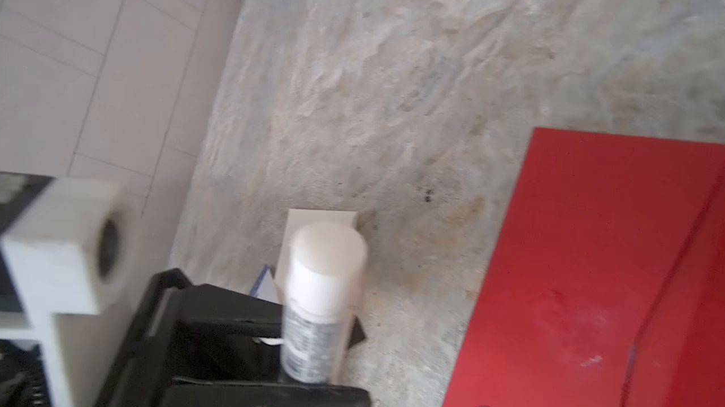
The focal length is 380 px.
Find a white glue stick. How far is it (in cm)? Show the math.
Position in the image: (329, 250)
Opposite edges: (285, 299), (355, 306)
Size in the image = √((355 − 285)² + (306 − 299)²) = 70 px
Actual size ≈ 2.3 cm
Distance from the camera = focal length × actual size / size in the image = 380 × 2.3 / 70 = 12.5 cm
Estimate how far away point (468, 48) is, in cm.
32.9
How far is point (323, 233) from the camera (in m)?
0.118
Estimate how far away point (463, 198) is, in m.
0.298
